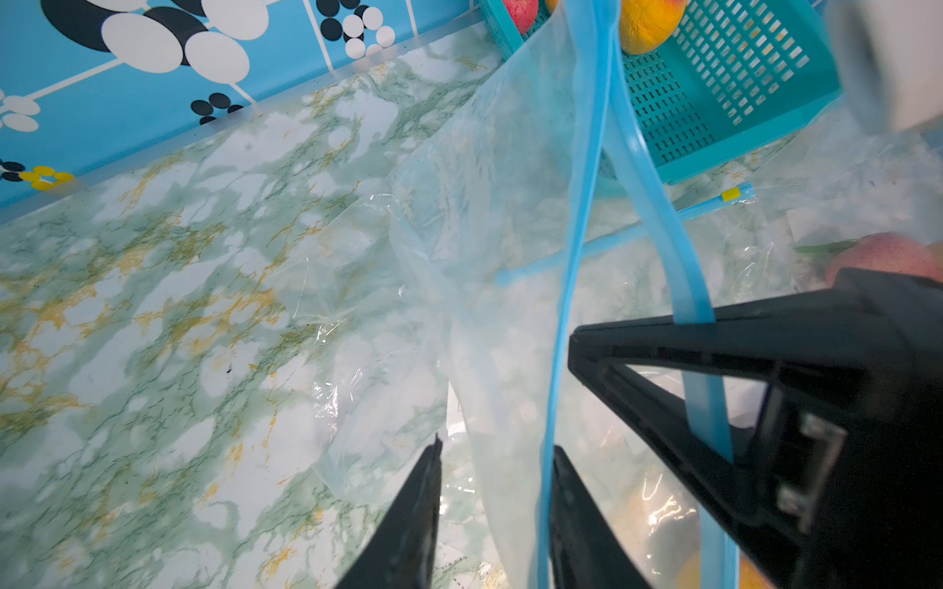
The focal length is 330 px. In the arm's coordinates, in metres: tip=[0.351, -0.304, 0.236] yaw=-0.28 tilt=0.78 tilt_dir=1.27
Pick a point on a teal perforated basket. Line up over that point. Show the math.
Teal perforated basket: pixel (738, 80)
Going straight down, the gripper lands at: (482, 411)
Error right in the image ~ 0.275 m
Error up in the image ~ 0.312 m
Image right, in the arm's axes = (cos(yaw), sin(yaw)) = (cos(-0.28), sin(-0.28)) = (0.961, -0.276)
Image up, in the arm's axes = (-sin(yaw), cos(yaw)) = (0.276, 0.961)
Move = error right * image right + error up * image up = 0.275 * (0.961, -0.276) + 0.312 * (0.276, 0.961) = (0.350, 0.224) m
Target = tip + move = (0.351, -0.304) + (0.350, 0.224) = (0.701, -0.080) m
Distance to move = sqrt(0.350**2 + 0.224**2) = 0.416 m
Lined up to begin with (within 0.02 m)? 0.416 >= 0.02, so no
